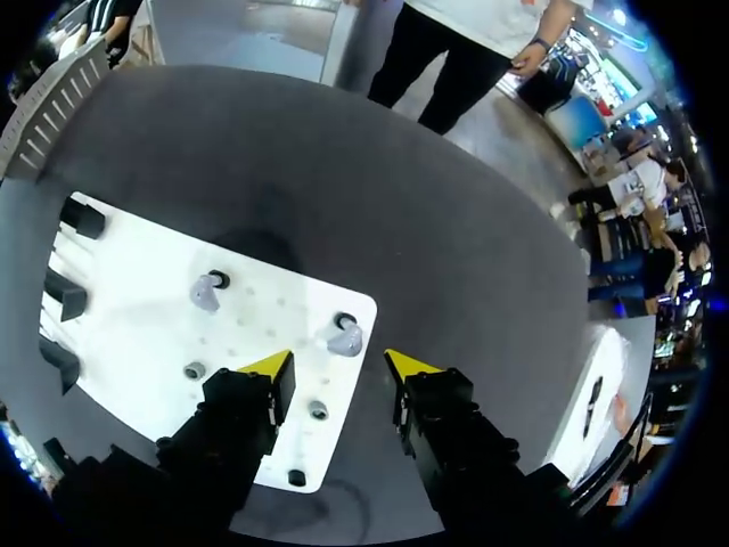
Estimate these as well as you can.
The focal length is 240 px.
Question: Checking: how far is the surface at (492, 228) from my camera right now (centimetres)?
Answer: Approx. 19.3 cm.

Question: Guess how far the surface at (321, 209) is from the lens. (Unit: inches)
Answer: Approx. 6.3 in.

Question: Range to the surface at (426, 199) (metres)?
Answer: Approx. 0.180 m.

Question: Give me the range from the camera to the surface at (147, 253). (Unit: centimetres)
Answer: Approx. 12.1 cm.

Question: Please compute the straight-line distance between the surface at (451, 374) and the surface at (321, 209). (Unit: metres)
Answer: Approx. 0.127 m.

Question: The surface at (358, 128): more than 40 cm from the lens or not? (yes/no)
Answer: No.

